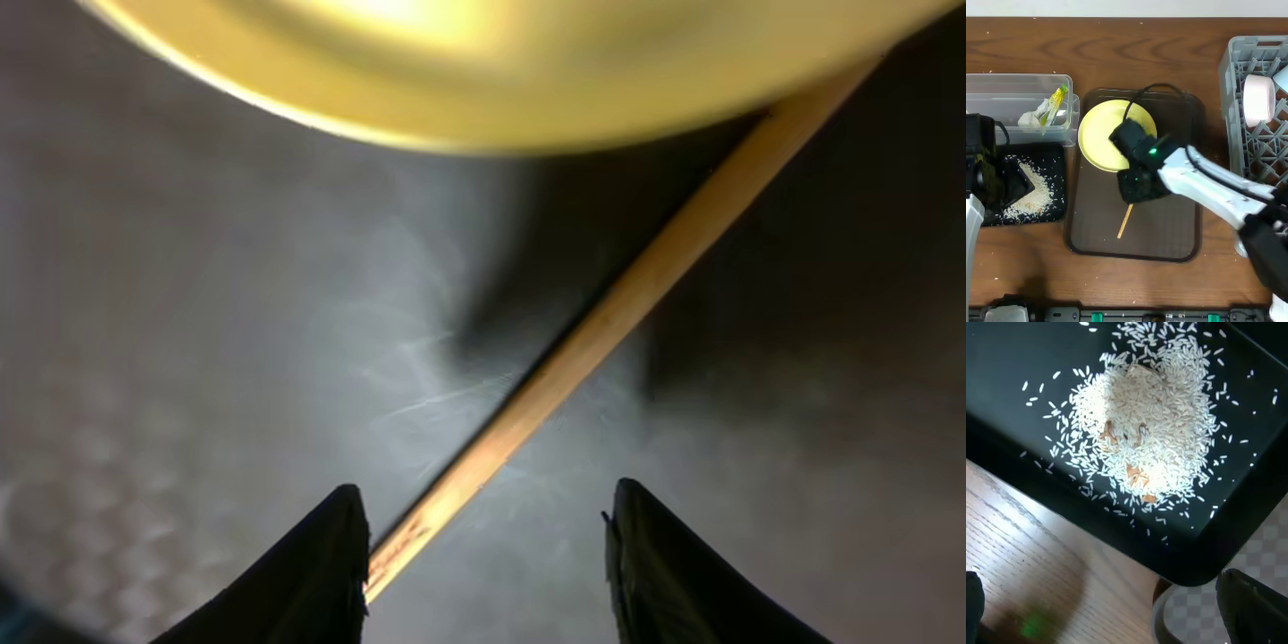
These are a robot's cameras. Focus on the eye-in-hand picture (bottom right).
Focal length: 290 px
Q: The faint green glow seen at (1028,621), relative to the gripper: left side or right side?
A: Left.
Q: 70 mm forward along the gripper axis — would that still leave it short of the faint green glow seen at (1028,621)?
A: Yes.
